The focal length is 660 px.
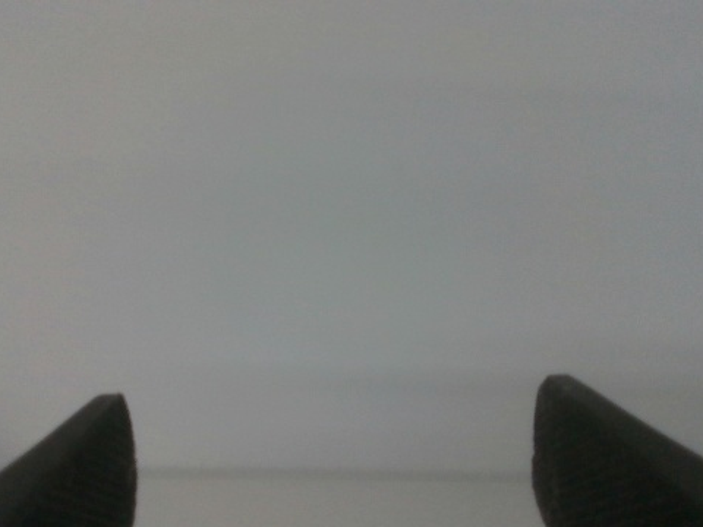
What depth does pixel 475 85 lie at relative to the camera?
51.1cm

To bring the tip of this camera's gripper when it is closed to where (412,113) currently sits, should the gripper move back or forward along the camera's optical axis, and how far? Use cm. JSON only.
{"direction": "forward", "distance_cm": 39.6}

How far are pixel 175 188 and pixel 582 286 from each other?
1.163 feet

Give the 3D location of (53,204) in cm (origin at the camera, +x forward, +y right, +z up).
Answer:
(51.9, -23.7, 4.7)

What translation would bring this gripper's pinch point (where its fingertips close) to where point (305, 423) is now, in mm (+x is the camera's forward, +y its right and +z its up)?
(497, -41, -118)

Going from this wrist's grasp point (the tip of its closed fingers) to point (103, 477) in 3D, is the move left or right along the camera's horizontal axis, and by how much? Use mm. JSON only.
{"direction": "left", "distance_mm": 36}

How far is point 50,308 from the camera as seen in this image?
0.553 meters

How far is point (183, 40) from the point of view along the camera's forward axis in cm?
48.1

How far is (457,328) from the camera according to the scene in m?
0.591

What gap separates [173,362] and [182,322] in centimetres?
4.0

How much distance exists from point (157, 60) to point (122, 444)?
0.429 m

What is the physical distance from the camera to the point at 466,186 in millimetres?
543

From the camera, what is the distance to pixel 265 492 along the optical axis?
2.078 ft

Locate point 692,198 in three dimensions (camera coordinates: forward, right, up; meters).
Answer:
(0.563, 0.280, 0.054)

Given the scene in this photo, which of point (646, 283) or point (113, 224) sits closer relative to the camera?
point (113, 224)

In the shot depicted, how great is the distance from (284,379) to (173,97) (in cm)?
26.3

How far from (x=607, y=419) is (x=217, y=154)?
0.453 m

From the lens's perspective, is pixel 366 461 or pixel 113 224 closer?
pixel 113 224

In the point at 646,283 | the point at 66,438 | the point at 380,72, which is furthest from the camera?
the point at 646,283

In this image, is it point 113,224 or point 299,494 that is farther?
point 299,494

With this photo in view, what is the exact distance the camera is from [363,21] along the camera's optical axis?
0.486 m

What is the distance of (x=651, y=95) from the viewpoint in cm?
52.6

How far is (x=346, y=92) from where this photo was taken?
1.659ft

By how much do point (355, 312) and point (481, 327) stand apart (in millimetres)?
113

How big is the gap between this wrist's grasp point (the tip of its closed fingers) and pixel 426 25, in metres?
0.429

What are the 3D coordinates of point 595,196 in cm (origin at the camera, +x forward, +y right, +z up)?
(55.6, 19.9, 5.5)

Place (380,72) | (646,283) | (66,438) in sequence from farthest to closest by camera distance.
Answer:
1. (646,283)
2. (380,72)
3. (66,438)
